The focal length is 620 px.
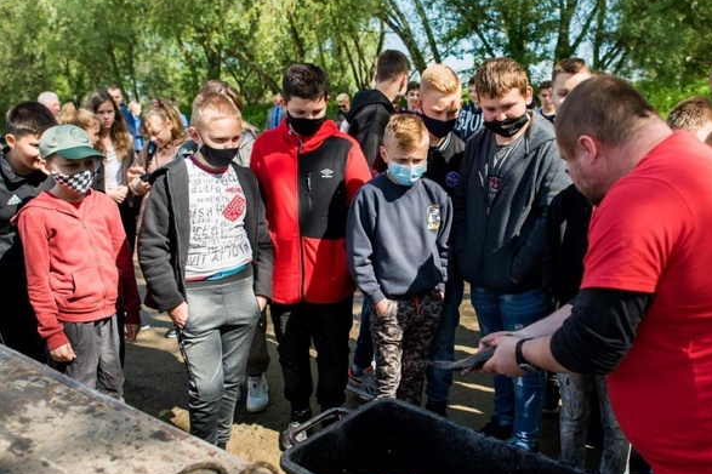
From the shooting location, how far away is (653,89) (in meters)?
14.6

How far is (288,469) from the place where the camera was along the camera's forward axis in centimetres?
237

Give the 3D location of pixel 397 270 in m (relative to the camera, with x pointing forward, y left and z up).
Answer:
(3.43, -0.23, -0.19)

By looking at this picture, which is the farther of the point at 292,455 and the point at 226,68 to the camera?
the point at 226,68

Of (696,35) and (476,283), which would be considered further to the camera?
(696,35)

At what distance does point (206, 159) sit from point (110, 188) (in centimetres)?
218

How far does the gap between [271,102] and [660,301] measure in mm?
25976

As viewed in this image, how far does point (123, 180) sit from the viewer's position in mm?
5303

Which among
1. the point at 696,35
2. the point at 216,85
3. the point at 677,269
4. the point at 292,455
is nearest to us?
the point at 677,269

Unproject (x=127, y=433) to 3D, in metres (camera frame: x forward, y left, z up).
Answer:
(1.80, 0.65, -0.56)

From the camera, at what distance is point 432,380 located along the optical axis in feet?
12.5

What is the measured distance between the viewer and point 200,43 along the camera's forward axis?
2013 cm

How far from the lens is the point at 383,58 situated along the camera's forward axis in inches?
185

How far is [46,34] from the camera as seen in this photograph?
25.8 m

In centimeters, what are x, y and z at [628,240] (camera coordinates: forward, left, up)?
(143, -64, -1)

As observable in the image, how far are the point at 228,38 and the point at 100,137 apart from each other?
13132 millimetres

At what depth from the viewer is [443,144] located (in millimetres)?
3945

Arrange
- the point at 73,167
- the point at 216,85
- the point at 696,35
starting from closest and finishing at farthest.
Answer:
the point at 73,167 → the point at 216,85 → the point at 696,35

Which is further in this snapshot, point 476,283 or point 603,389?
point 476,283

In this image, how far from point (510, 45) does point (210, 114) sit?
15.9 meters

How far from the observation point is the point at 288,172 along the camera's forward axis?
3567 mm

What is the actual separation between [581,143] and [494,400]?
8.24 ft

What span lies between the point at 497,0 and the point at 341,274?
1487 cm
